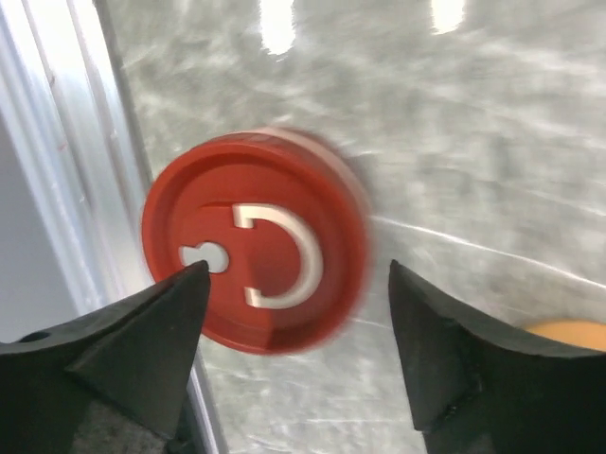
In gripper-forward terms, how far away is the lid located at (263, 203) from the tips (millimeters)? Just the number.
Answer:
36
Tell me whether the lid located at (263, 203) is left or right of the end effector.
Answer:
left
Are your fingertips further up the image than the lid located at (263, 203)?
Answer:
no
